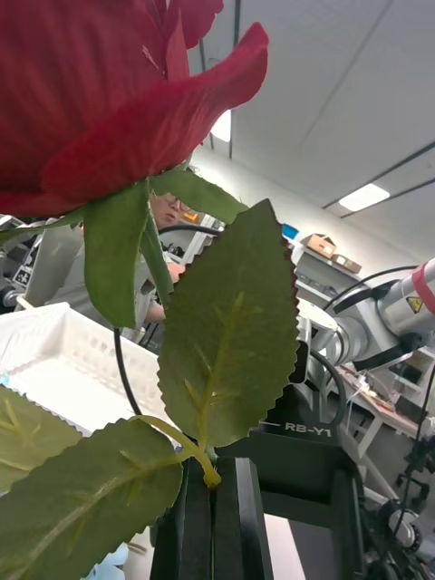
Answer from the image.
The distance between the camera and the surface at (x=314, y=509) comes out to 0.22 meters.
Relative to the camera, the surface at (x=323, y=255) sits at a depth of 4.84 meters.
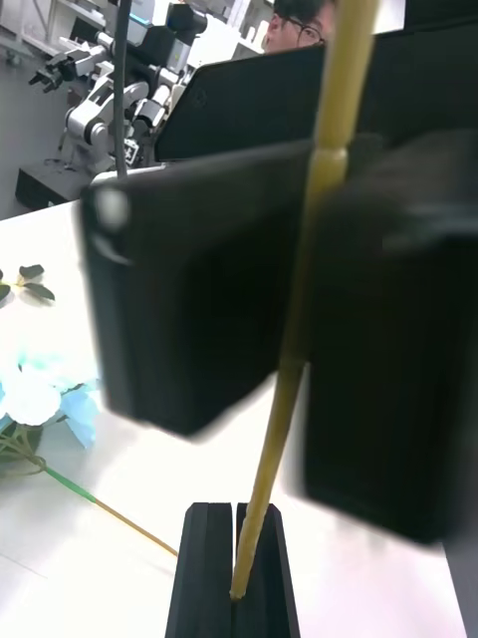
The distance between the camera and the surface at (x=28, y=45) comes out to 4.64 meters.
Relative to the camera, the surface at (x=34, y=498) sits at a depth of 0.30 meters.
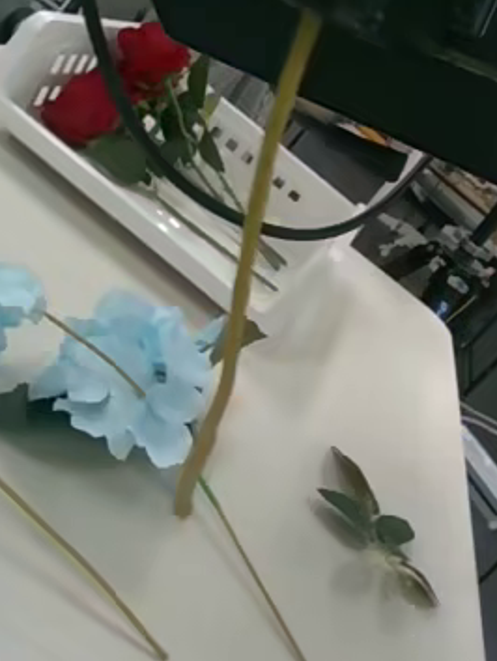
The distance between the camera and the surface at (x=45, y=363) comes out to 0.51 meters.
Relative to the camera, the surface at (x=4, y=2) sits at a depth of 2.23 meters.
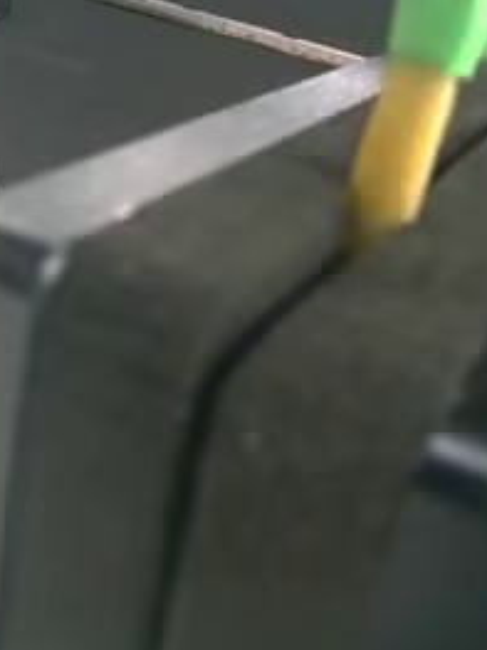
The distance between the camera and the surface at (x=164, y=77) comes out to 0.10 meters.
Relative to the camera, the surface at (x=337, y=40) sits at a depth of 0.09 meters.
